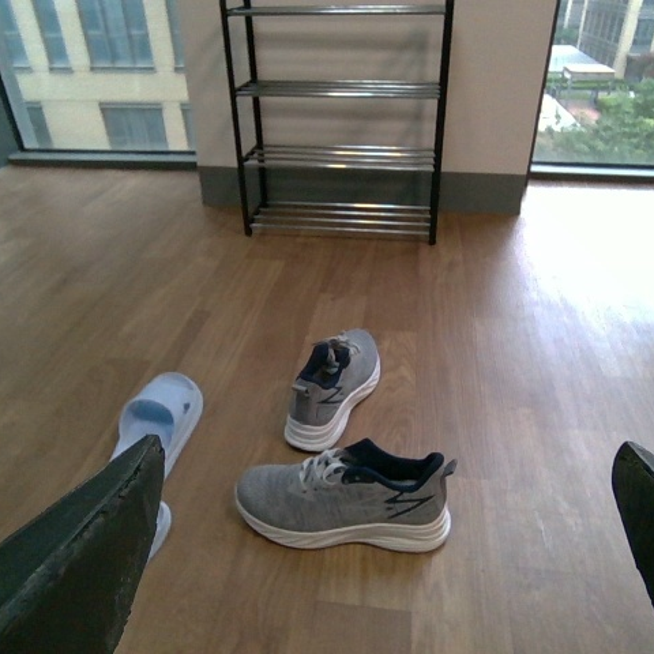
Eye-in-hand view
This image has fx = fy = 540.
How do the placed sneaker seen at (359, 493) and the rack compare, which is closer to the camera? Reply in plain English.
Answer:
The placed sneaker is nearer the lens.
What width must the gripper clear to close on the placed sneaker seen at (359, 493)? Report lengths in inches. Roughly is fine. Reply in plain English.
Answer:
Maybe 4 in.
What's the end-to-end length of the placed sneaker seen at (359, 493)? Report lengths in inches. Roughly is fine. Reply in plain English.
Answer:
It measures roughly 10 in.
